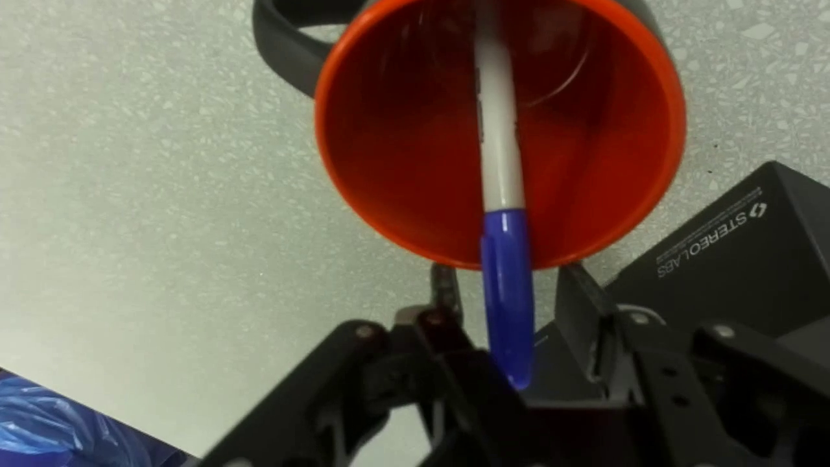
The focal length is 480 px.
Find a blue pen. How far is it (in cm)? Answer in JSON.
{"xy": [506, 248], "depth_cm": 13.0}
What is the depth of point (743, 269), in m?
0.182
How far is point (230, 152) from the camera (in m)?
0.259
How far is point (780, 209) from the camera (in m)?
0.180
